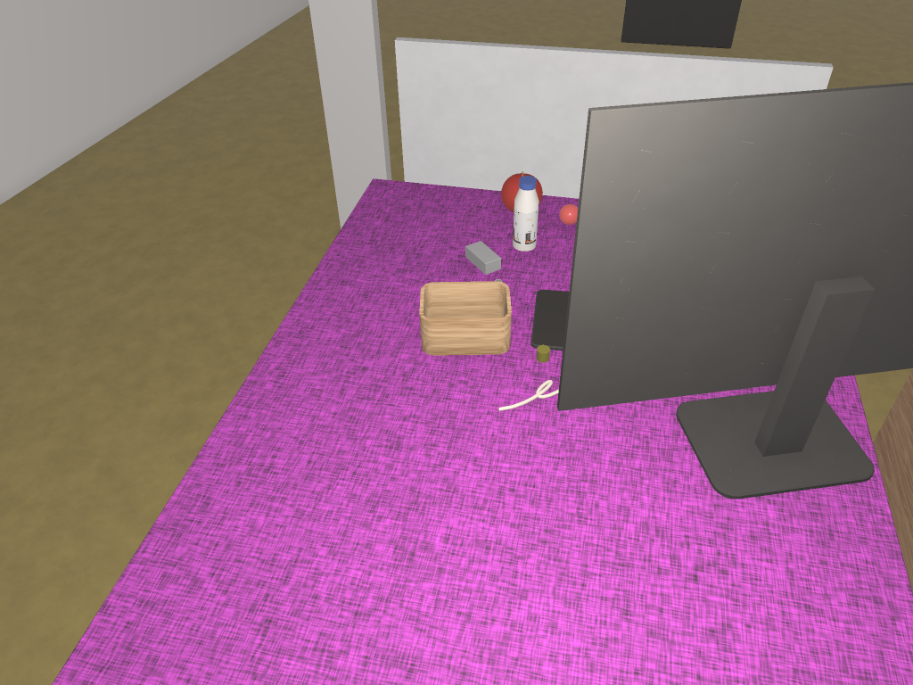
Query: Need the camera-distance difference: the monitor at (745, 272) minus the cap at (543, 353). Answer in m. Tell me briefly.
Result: My estimate is -0.33 metres.
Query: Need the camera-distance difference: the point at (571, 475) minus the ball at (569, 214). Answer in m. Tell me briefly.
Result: My estimate is -0.44 metres.
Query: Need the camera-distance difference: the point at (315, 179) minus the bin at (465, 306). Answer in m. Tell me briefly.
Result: My estimate is 1.73 metres.
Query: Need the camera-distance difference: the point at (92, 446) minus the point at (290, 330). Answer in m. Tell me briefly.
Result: My estimate is 0.68 metres.
